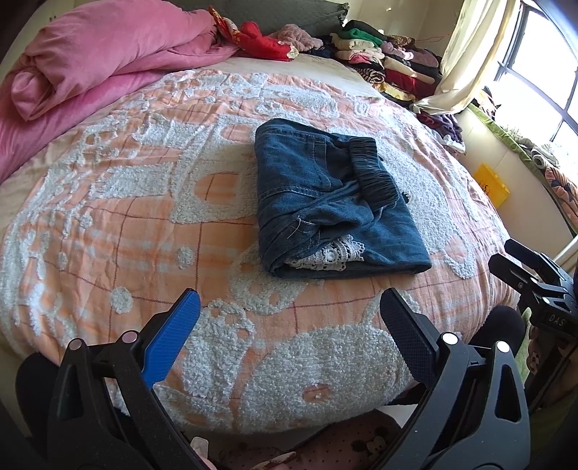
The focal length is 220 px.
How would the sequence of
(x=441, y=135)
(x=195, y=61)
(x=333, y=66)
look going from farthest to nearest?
(x=441, y=135) > (x=333, y=66) > (x=195, y=61)

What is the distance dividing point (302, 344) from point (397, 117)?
717mm

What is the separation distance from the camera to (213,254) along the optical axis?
181 mm

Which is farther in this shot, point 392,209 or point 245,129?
point 245,129

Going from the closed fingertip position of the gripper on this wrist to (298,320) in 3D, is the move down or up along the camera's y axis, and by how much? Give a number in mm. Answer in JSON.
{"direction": "down", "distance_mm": 38}

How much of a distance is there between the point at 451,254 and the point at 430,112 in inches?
63.06

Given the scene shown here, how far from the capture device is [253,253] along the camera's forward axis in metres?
0.191

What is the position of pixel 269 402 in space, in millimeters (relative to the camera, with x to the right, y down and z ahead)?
(-15, 139, 141)

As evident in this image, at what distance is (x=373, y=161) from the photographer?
0.221 m

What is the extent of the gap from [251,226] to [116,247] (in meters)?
0.132

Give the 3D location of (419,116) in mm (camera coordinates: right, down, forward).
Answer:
(974, -853, 1287)

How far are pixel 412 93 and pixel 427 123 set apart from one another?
1.208ft

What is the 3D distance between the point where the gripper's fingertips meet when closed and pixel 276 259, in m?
0.036

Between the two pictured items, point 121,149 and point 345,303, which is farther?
point 121,149

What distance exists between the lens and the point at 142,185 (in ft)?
0.683

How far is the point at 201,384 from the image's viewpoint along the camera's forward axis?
0.427 ft

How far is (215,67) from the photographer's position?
24.31 inches

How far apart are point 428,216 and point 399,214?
0.081 meters

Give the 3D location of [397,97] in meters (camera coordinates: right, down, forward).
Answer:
(0.878, -1.076, 1.398)

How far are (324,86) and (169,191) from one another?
0.603 m

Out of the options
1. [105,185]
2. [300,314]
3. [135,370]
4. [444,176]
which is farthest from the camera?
[444,176]

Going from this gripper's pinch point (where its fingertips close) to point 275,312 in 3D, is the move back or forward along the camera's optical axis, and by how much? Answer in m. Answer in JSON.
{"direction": "forward", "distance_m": 0.040}

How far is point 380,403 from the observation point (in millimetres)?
172

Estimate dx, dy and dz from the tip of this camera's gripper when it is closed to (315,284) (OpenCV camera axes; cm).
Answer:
(2.4, 1.2, 6.1)

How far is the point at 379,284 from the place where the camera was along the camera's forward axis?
205 millimetres

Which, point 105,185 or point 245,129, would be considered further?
point 245,129

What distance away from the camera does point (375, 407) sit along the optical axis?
0.567ft
